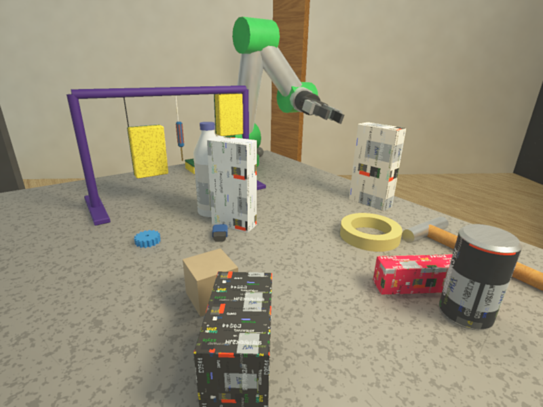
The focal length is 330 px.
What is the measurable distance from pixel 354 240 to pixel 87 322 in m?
0.435

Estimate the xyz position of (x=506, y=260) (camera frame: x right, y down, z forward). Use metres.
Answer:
(0.266, 0.064, 0.369)

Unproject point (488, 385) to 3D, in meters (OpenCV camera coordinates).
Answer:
(0.229, 0.192, 0.343)

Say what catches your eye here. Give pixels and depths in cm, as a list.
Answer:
- box (235,342): 29.2 cm
- screwdriver (180,136): 76.0 cm

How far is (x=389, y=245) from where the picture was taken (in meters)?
0.585

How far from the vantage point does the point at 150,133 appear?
708mm

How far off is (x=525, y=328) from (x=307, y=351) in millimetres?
288

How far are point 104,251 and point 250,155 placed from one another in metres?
0.308

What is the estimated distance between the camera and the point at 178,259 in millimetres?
552

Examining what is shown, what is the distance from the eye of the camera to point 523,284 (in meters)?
0.504

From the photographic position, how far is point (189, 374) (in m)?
0.349

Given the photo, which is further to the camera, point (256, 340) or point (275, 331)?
point (275, 331)

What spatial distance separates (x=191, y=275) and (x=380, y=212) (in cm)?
48.0

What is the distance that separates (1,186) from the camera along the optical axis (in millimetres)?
1233

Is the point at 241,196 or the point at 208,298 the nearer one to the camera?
the point at 208,298

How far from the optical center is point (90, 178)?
27.02 inches

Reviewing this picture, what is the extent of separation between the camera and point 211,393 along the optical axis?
30.1 centimetres

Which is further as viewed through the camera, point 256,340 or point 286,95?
point 286,95
